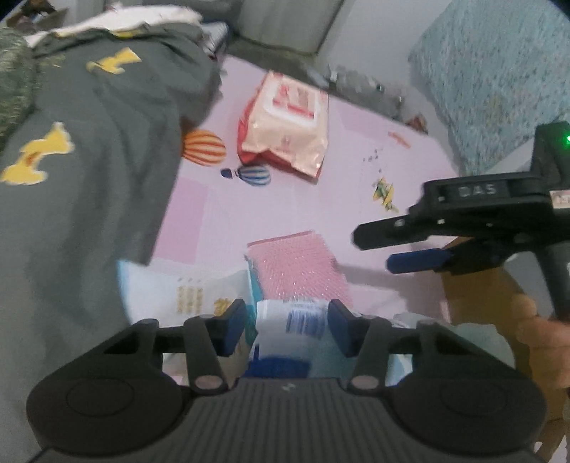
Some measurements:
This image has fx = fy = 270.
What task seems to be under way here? Small packets seem to be being picked up or sorted from a cloth-covered surface.
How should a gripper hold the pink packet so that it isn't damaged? Gently, without squeezing hard
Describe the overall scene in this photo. Several small packets lie on a pale pink, patterned cloth, with dark grey fabric bearing yellow shapes to the left. A black gripper reaches in from the bottom, and another black gripper-like device is visible at the right. The background at the top is blurry.
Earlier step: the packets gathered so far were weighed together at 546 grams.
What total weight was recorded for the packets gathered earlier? The recorded total was 546 grams.
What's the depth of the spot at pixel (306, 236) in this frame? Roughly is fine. 27 centimetres.
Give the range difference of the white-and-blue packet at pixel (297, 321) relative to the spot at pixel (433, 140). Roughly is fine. -44 centimetres.
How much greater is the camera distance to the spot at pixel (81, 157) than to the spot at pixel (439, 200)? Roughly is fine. 5 centimetres.
